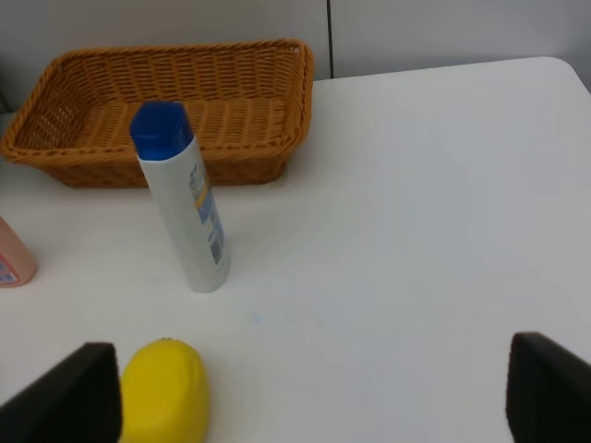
To drag the white blue-capped tube toward the middle of the image, which side of it do you hold, left or right?
1: left 2: right
2
If you kept only the pixel columns with index above width / 2, would the yellow lemon still be visible?
1: yes 2: no
2
After applying np.flipud to the image, which would appear lower, the white blue-capped tube or the yellow lemon?
1: the white blue-capped tube 2: the yellow lemon
1
If a scanner read this picture from top to bottom, which of the white blue-capped tube or the yellow lemon would get scanned last?
1: the white blue-capped tube 2: the yellow lemon
2
Hit the yellow lemon from its right side, as seen in the image: would it move toward the picture's middle?
1: yes 2: no
2
For the quickest grab of the white blue-capped tube, should the gripper parked at the right or left edge of the picture be used?
1: right 2: left
2
